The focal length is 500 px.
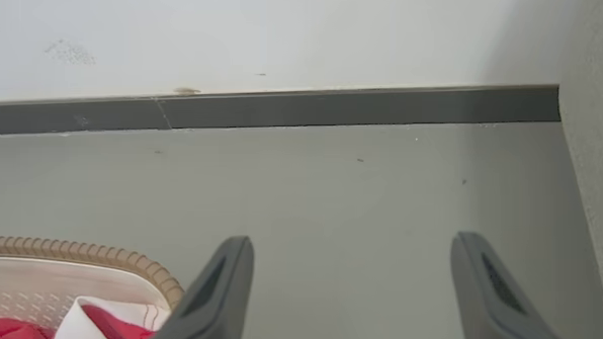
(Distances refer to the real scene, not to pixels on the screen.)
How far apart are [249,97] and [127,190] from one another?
0.528ft

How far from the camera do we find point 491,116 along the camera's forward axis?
1.657 feet

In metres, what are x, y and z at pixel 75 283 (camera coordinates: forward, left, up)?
(0.302, 0.136, -0.069)

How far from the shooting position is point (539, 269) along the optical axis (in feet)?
1.300

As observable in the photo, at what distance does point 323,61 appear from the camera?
1.598ft

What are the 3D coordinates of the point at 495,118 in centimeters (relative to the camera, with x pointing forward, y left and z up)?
(50.6, -19.7, 5.1)

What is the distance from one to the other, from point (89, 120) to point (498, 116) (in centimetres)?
45.2

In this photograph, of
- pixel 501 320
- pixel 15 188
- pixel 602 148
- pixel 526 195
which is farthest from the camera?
pixel 15 188

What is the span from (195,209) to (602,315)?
1.217 feet

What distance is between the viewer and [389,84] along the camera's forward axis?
49.7 centimetres

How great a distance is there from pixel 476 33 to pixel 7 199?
20.02 inches

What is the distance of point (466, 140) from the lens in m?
0.506

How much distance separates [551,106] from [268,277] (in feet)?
1.042

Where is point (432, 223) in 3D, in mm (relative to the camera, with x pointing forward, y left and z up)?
(447, -120, -49)

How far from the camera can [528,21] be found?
0.420 meters

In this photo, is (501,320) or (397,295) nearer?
(501,320)

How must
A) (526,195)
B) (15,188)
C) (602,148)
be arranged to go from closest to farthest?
(602,148) < (526,195) < (15,188)

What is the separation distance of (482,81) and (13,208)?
0.501 m

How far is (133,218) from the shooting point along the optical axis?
50.9 cm

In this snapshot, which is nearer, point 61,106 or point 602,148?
point 602,148

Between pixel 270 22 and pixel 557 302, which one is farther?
pixel 270 22

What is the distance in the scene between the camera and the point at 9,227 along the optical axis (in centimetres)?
52.7

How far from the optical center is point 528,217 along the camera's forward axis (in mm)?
433
